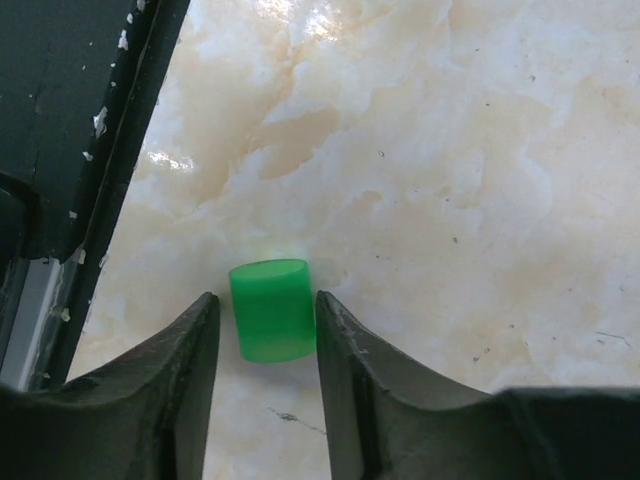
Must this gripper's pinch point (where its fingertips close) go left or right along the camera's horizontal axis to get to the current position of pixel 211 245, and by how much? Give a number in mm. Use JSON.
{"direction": "left", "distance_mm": 18}

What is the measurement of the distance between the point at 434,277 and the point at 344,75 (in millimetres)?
75

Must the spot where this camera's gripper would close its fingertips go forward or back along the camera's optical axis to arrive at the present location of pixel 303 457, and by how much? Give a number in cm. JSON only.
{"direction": "forward", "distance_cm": 3.0}

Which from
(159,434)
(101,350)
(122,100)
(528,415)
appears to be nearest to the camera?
(528,415)

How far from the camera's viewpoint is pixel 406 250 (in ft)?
0.49

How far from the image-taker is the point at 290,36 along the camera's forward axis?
0.12 metres

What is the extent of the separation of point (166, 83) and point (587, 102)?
0.13 m

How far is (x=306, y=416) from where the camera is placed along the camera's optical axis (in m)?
0.17

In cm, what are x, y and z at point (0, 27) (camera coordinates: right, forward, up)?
(-8.8, 11.1, 5.9)

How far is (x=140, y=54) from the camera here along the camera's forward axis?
0.12 m

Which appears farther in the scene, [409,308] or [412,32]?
[409,308]

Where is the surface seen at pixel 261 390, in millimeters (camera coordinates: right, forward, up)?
(-23, 165, -58)

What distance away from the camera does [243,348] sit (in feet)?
0.47

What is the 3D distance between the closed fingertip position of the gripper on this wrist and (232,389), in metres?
0.04

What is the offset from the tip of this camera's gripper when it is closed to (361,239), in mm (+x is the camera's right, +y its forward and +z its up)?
(32, 0, 22)

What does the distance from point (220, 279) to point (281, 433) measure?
7.2 cm

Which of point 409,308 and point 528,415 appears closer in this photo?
point 528,415

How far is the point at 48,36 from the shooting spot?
11.4 centimetres

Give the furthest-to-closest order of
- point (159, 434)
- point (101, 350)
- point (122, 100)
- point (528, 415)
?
point (101, 350) → point (122, 100) → point (159, 434) → point (528, 415)

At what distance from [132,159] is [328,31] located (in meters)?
0.07

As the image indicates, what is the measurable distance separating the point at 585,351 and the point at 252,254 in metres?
0.13

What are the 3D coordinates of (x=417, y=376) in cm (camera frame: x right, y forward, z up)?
(1.8, 8.1, -2.5)

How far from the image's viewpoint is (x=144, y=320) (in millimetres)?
150

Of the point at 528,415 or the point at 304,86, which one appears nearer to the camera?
the point at 528,415

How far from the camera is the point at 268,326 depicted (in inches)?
5.59

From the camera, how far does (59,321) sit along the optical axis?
0.487 ft

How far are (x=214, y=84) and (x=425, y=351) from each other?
0.12 m
